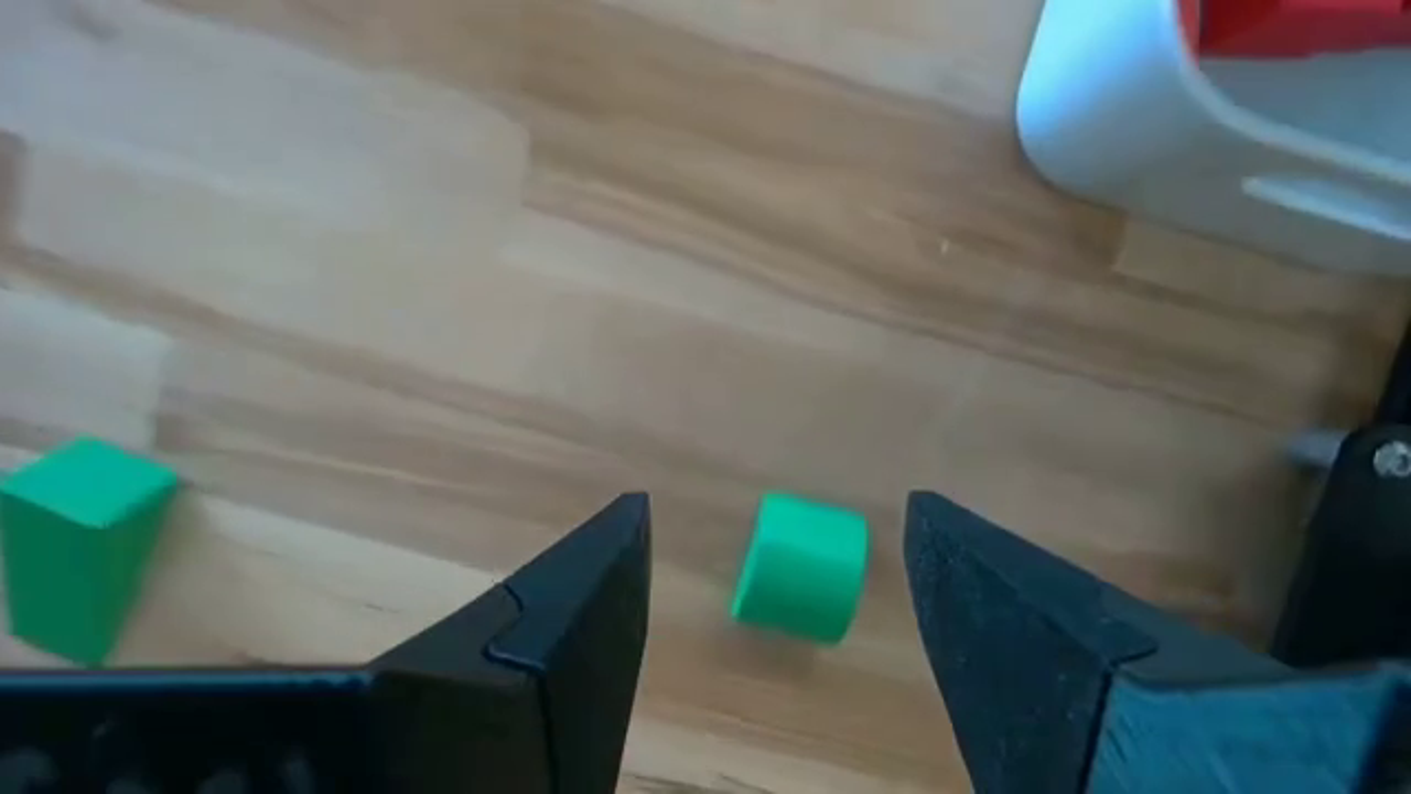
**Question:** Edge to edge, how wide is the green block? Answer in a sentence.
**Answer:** A gripper closing on the green block needs an opening of about 3.3 cm.

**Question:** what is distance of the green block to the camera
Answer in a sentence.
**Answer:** The green block sits 19.3 cm from the camera.

